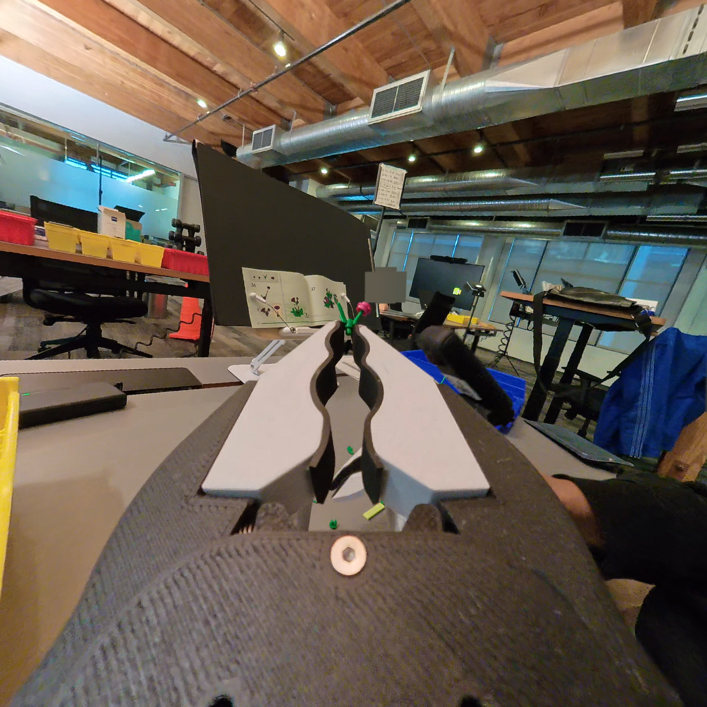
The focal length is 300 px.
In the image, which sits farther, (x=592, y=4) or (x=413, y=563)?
(x=592, y=4)

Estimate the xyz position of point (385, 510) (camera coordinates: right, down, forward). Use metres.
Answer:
(0.037, 0.185, 0.348)

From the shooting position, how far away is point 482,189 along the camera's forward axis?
4877 mm

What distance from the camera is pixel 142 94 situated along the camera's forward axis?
4.855 metres

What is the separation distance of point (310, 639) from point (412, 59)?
4.711 metres

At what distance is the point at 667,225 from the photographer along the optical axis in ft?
15.592

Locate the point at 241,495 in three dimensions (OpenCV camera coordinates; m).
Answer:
(-0.024, 0.030, 0.064)

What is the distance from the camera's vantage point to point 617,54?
1.946m

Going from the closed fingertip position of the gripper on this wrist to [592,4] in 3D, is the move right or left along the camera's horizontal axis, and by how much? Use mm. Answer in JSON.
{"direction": "right", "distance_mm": 1911}

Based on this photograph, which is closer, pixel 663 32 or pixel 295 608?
pixel 295 608

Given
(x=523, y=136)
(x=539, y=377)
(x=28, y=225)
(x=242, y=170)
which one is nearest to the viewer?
(x=242, y=170)

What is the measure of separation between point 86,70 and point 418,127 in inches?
209.31

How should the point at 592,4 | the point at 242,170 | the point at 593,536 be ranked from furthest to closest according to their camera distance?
the point at 592,4 → the point at 242,170 → the point at 593,536

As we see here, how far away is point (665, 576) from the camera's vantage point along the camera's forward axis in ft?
0.878

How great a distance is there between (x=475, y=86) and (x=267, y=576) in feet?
11.551

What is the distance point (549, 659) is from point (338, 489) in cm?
24.4

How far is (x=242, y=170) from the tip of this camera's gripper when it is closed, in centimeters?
50.7

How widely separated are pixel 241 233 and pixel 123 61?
21.926 feet

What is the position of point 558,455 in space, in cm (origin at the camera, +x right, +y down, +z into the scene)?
(42.6, 21.1, 61.6)

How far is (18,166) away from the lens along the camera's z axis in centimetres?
465.6

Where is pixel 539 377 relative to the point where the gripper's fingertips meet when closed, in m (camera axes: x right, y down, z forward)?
(1.092, 0.154, 1.587)

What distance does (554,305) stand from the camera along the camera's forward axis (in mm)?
1680

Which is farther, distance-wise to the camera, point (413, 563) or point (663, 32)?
point (663, 32)

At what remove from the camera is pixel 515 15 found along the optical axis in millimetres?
2598

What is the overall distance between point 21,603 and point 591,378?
2407mm

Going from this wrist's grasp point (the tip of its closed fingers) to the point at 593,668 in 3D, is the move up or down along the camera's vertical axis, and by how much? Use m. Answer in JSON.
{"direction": "down", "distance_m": 0.056}

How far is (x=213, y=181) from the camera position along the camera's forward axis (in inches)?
18.53
